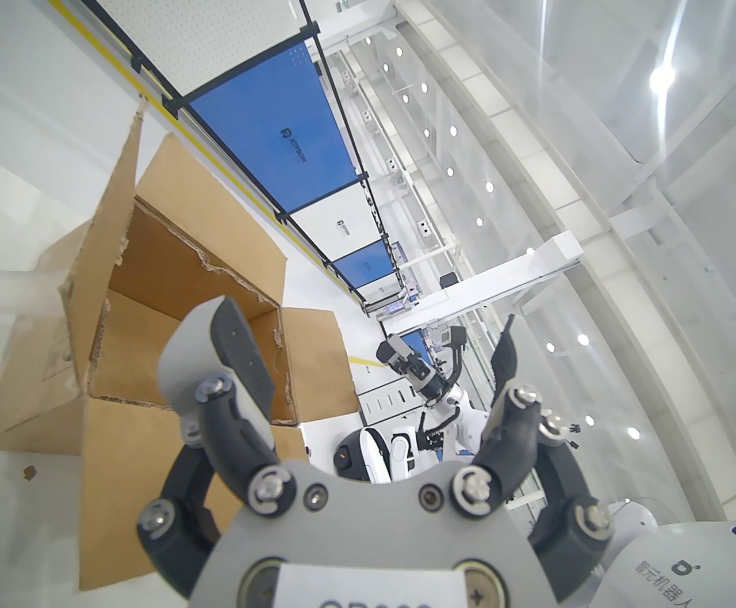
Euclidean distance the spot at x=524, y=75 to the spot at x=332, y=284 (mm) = 8547
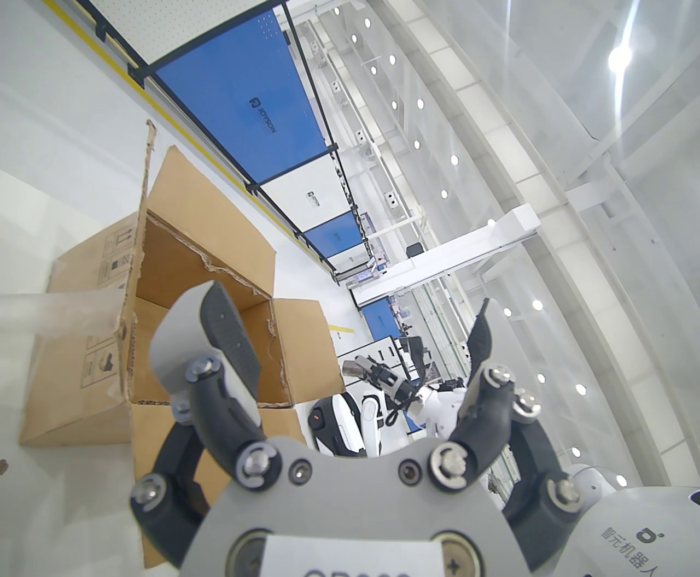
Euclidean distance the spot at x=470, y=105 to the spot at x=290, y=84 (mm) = 7899
